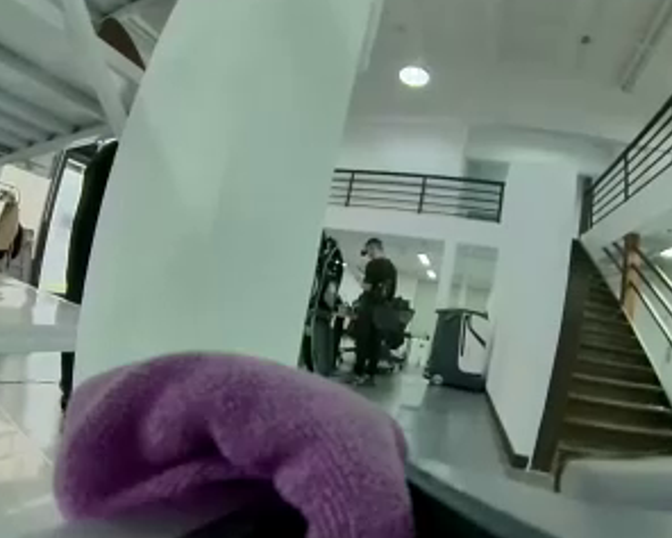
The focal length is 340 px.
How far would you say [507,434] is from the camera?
212.7cm

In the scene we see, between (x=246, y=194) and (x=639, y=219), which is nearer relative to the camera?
(x=246, y=194)

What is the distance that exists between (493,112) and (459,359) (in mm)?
4419

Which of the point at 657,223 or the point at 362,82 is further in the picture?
the point at 362,82

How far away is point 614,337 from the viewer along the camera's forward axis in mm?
2700

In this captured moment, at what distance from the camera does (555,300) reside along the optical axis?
1.96m

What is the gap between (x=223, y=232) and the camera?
357 millimetres

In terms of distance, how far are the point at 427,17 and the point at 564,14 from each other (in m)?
1.94

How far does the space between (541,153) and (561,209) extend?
4359 millimetres

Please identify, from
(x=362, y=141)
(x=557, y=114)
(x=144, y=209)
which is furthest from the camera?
(x=362, y=141)

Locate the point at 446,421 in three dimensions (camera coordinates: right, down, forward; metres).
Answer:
(0.901, 1.257, 2.574)

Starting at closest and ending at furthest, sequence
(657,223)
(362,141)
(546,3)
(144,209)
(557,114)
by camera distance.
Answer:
(144,209) < (657,223) < (546,3) < (557,114) < (362,141)

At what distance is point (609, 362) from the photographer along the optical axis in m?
2.41

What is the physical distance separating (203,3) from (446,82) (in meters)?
6.46

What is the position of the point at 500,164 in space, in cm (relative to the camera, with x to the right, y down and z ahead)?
(294.9, -193.9, 571.5)

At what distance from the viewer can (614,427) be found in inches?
72.06

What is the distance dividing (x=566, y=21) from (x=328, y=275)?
16.676ft

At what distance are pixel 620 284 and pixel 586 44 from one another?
11.988 feet

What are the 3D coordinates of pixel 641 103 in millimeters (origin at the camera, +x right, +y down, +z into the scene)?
(5123, -2966, 4324)

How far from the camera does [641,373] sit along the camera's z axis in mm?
2239

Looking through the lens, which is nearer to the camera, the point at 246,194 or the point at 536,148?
the point at 246,194

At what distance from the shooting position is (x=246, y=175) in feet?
1.23

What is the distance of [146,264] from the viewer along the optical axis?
0.35m
